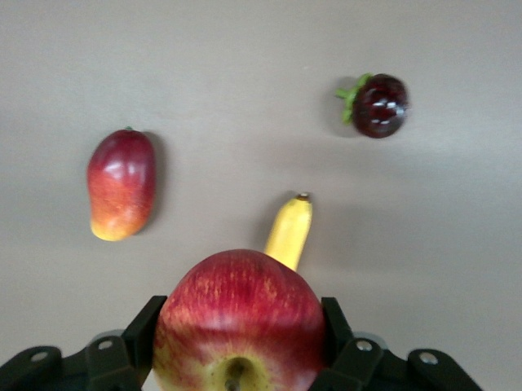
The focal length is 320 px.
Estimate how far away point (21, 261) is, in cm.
38.1
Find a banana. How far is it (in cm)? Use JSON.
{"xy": [287, 238], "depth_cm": 33.6}
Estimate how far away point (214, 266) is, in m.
0.13
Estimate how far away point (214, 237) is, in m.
0.38
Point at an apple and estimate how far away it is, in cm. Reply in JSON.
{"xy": [240, 326], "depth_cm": 11.3}
